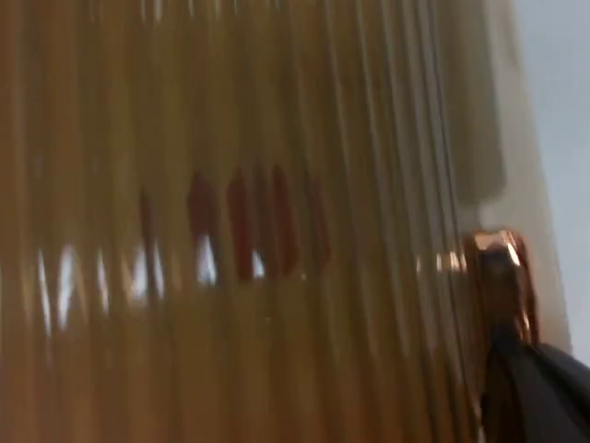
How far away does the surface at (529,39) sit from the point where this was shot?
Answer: 28 centimetres.
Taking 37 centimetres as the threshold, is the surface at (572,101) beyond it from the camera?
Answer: No.
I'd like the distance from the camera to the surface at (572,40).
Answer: 27 centimetres.
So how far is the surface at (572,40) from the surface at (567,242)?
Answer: 10 centimetres.
